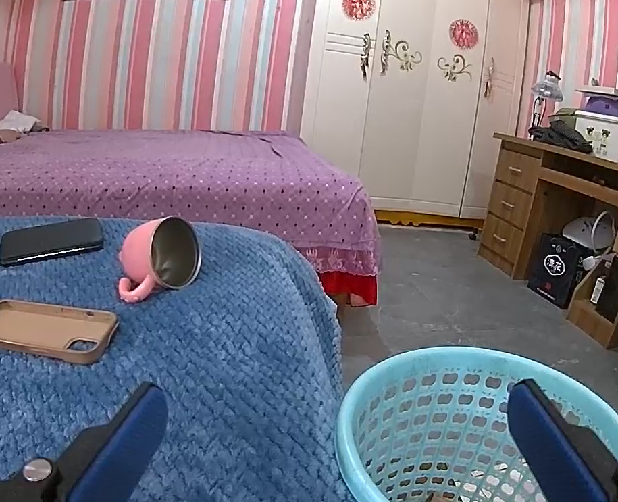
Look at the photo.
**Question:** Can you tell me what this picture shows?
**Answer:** A bedroom seen from a gripper's camera, with a pink mug, a dark phone-like object and a tan phone case on a blue textured cover, a light blue plastic basket beside it, and a bed, wardrobe and desk behind.

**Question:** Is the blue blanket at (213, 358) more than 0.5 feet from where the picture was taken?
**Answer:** Yes

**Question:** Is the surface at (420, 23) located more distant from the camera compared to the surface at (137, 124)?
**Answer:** No

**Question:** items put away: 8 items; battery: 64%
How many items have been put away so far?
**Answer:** 8 items have been put away so far.

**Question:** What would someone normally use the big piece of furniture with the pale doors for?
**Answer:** Storing clothes

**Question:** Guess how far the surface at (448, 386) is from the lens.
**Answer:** 1.2 feet

